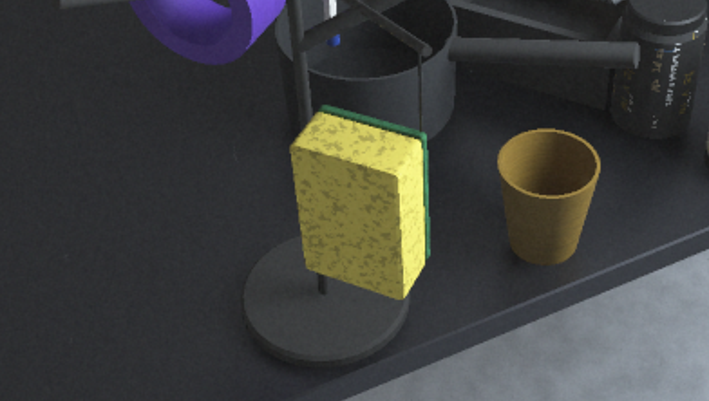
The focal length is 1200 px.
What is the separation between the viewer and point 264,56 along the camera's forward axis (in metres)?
1.240

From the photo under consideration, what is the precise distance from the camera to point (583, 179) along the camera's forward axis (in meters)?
1.002

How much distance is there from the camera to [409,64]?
1.213 meters

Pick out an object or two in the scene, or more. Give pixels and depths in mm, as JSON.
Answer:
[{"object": "sponge", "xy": [362, 199], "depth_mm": 661}]

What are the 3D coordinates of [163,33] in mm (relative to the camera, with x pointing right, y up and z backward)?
(-139, 122, -871)

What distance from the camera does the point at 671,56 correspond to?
3.423ft

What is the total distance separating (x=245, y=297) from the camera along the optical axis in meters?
0.991

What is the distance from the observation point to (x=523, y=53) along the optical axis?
3.472ft

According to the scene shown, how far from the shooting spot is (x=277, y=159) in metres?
1.128

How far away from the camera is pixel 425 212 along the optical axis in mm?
699

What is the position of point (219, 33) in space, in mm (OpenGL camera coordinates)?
(-98, 121, -867)
